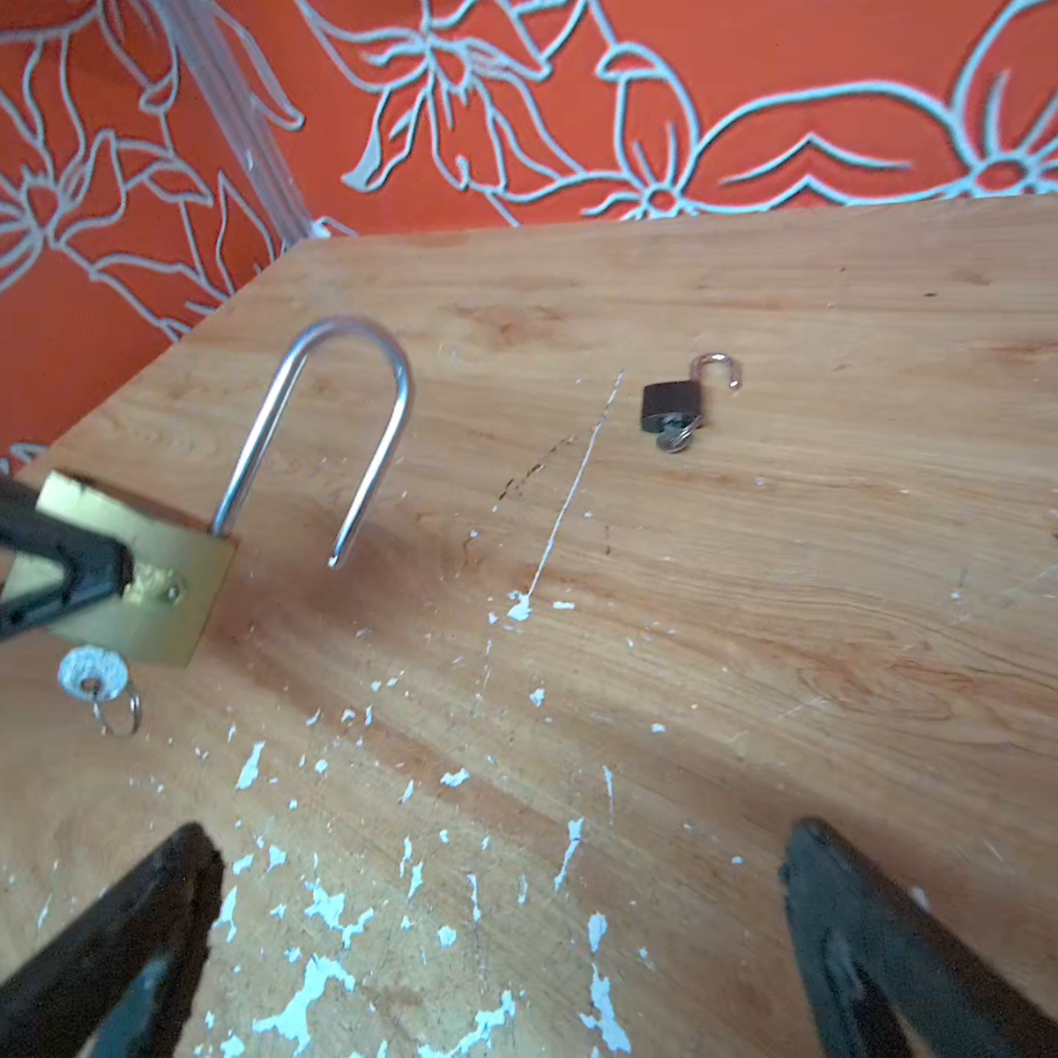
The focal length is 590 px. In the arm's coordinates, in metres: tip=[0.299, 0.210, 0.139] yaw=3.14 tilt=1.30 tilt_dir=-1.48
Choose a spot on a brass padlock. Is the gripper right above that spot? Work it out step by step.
Brass padlock: at (193, 587)
Spot straight below the gripper: (631, 1004)
Gap right in the picture ≈ -0.108 m
Gap up in the picture ≈ 0.092 m
Picture right, in the arm's axes = (cos(yaw), sin(yaw)) = (cos(3.14), sin(3.14)) = (-1.000, 0.002)
Picture up, in the arm's axes = (-sin(yaw), cos(yaw)) = (-0.002, -1.000)
Move = gap right · picture right + gap up · picture up = -0.108 · (-1.000, 0.002) + 0.092 · (-0.002, -1.000) = (0.108, -0.092) m
Target = tip + move = (0.299, 0.210) + (0.108, -0.092) = (0.407, 0.118) m
Length of the move = √(0.108² + (-0.092)²) = 0.142 m
Lined up (within 0.02 m)? 0.142 ≥ 0.02, so no
